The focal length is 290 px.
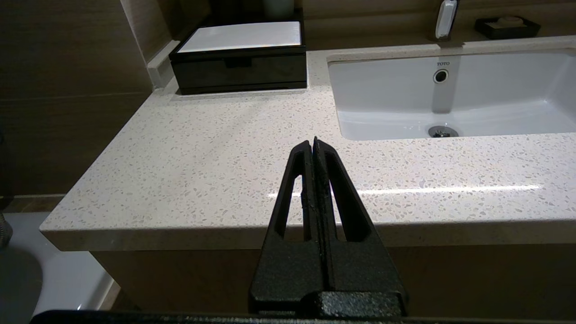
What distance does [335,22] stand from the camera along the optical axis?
2.163 feet

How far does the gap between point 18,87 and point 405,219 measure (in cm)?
68.6

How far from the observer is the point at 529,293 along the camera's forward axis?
0.364 metres

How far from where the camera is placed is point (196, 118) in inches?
17.12

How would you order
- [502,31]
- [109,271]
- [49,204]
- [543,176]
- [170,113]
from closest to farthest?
[543,176]
[109,271]
[170,113]
[502,31]
[49,204]

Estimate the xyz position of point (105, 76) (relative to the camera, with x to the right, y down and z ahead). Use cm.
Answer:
(-32.2, -15.7, 50.8)

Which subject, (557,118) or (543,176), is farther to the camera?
(557,118)

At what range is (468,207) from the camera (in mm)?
274

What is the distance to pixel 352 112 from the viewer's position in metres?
0.653

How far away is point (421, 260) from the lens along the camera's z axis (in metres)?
0.313

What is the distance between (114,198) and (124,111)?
0.973ft

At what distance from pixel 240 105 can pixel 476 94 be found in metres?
0.519

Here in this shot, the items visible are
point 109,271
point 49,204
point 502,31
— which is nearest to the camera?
point 109,271

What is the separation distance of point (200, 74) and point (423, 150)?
1.155 ft

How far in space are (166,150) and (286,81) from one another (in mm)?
220

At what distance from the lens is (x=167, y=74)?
53.6cm

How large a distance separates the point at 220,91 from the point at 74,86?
0.899ft

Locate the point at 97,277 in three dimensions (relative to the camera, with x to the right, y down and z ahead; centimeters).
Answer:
(-33.5, 19.6, 50.8)

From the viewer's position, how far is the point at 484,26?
607 mm

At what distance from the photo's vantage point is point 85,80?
0.516 metres

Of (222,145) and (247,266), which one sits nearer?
(247,266)

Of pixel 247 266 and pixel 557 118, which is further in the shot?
pixel 557 118

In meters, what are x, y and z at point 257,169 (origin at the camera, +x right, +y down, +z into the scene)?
(-0.036, 0.005, 0.337)
